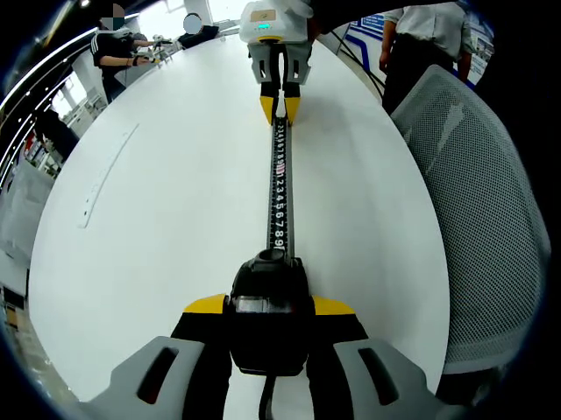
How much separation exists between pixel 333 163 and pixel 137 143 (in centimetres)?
39.4

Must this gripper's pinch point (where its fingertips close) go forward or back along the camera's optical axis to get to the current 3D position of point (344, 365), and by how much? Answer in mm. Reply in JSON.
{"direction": "back", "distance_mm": 69}

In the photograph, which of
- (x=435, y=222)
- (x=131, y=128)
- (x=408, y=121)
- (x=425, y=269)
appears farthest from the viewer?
(x=131, y=128)

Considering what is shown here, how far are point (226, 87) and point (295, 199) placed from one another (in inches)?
13.99

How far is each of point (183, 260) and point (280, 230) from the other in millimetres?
111

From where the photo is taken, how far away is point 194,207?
21.0 cm

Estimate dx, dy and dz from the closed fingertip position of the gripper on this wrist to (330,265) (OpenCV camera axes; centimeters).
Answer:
(4.9, -0.8, 5.3)

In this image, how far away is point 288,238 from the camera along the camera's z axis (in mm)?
180

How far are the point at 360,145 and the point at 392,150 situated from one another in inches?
2.13

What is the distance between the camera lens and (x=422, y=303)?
0.445 feet

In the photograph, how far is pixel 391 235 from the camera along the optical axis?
6.89 inches

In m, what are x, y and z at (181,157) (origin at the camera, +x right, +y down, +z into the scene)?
(-0.149, -0.086, 0.255)

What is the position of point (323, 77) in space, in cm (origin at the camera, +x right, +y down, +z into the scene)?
(11.9, -33.7, 35.9)

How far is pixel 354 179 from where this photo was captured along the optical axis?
0.211 metres

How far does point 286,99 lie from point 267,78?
0.042 metres

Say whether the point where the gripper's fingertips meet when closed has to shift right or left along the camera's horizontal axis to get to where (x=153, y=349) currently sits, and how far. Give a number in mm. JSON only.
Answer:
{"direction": "left", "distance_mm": 53}

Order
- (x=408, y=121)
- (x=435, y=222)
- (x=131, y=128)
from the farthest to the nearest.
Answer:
(x=131, y=128)
(x=408, y=121)
(x=435, y=222)

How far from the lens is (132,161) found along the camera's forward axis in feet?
0.898

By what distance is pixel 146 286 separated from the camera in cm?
16.7

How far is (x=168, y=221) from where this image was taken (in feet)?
0.670

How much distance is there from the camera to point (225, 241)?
188 mm

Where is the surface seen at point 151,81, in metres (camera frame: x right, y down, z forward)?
(-0.610, -0.643, 0.578)

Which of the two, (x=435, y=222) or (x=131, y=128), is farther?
(x=131, y=128)

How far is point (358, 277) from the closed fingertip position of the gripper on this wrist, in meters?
0.088

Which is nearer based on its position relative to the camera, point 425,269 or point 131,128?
point 425,269

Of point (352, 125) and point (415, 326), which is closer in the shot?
point (415, 326)
